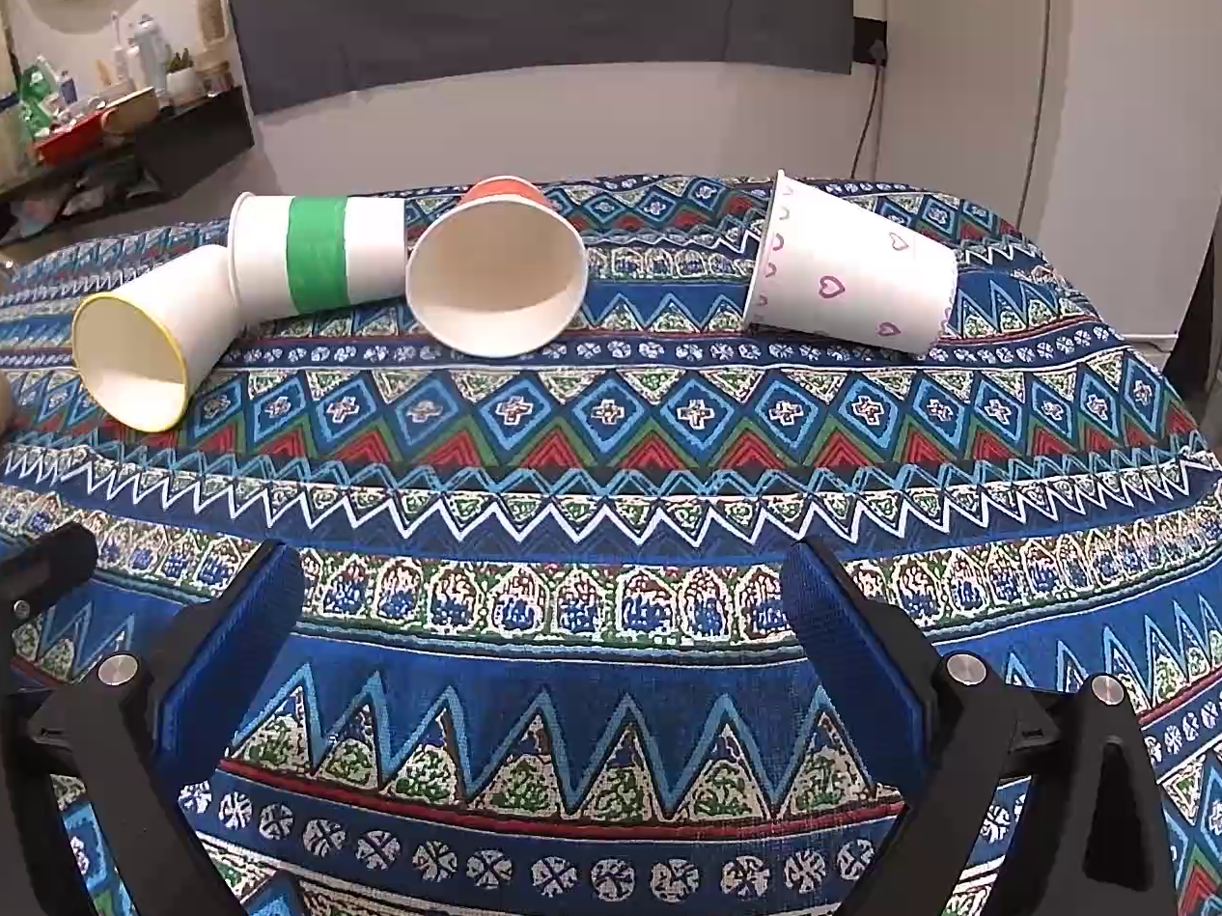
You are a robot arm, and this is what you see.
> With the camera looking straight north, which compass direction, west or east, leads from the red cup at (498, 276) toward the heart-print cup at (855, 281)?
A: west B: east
B: east
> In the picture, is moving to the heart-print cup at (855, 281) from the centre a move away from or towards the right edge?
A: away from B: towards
B: towards
